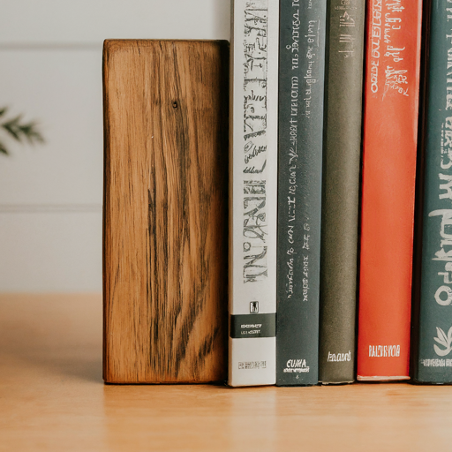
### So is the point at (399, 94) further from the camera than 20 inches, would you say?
no

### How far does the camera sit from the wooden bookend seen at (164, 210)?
14.8 inches

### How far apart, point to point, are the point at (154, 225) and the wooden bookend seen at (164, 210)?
0.4 inches

